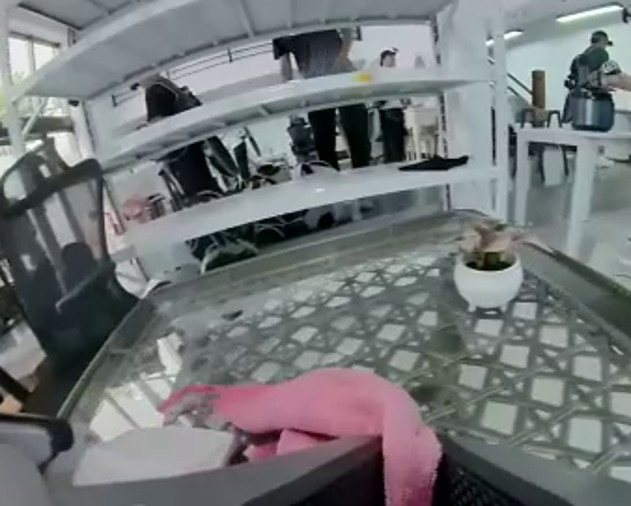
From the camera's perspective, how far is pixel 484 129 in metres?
1.36

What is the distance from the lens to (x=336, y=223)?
5.907ft

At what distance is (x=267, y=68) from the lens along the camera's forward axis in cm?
594.8

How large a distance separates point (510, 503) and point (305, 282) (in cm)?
36.9

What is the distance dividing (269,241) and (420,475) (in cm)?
177.1

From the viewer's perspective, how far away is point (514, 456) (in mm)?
53

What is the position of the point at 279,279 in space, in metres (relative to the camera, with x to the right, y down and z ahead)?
(-0.056, 0.039, 0.440)

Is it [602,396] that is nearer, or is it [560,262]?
[602,396]

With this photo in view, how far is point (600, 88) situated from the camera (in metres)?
0.90

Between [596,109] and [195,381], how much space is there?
77.28 inches

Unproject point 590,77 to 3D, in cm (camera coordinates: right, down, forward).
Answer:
(133.5, -104.2, 91.5)

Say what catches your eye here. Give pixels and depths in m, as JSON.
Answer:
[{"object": "small potted plant", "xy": [488, 277], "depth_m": 0.197}]

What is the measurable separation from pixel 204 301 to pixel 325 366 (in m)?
0.28

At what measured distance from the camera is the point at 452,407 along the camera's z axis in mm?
156

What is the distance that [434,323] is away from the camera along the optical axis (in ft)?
0.79

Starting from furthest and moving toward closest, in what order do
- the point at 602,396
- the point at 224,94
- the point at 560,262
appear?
the point at 224,94 > the point at 560,262 > the point at 602,396

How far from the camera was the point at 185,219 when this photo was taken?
1381 millimetres

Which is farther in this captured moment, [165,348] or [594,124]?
[594,124]
